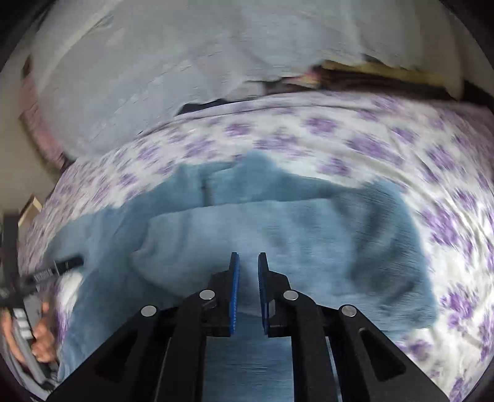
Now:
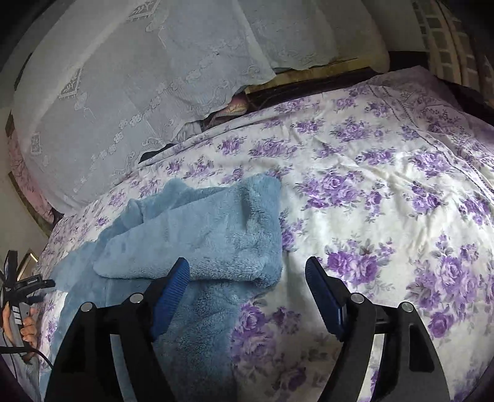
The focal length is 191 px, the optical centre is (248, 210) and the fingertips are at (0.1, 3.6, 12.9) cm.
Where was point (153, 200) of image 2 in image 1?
[229, 174]
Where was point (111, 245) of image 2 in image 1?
[160, 230]
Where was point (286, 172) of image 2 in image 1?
[405, 190]
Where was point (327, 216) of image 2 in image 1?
[446, 257]
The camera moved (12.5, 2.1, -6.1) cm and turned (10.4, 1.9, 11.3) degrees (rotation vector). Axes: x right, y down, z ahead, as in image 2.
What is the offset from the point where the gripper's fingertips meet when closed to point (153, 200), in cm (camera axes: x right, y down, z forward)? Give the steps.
In image 1: (229, 174)
Lens distortion: too large to triangulate
Depth ≈ 29.2 cm
Right of the camera ≈ -16.0 cm
Down from the camera ≈ -1.6 cm
Offset = (right, down, depth) − fingertips = (-16.0, -1.6, 29.2) − (0.1, 3.6, 12.9) = (-16.1, -5.2, 16.3) cm
Between the fingers? no
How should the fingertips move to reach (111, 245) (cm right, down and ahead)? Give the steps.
In image 1: (160, 230)
Lens distortion: too large to triangulate
Depth ≈ 22.3 cm
Right of the camera ≈ -20.1 cm
Down from the camera ≈ 5.3 cm
Offset = (right, down, depth) − fingertips = (-20.1, 5.3, 22.3) − (0.1, 3.6, 12.9) = (-20.2, 1.7, 9.4) cm
Between the fingers? no
